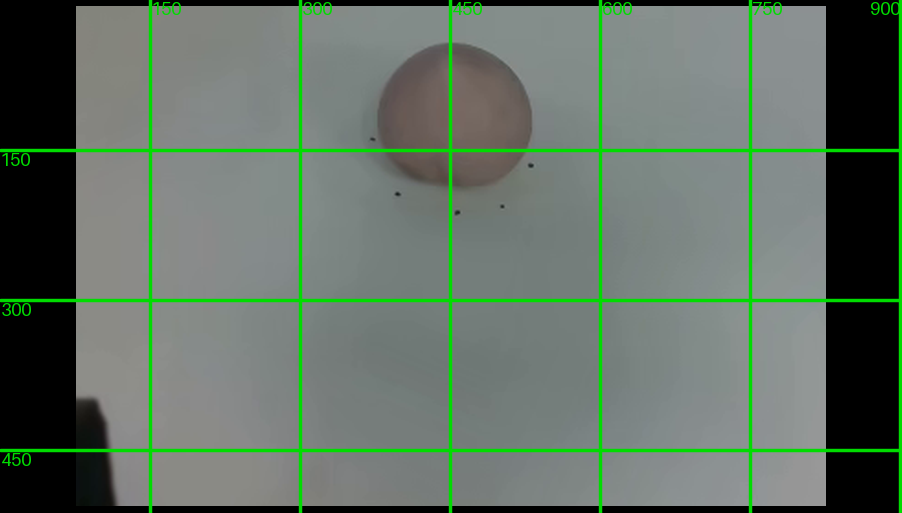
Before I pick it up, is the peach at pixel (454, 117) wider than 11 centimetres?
no
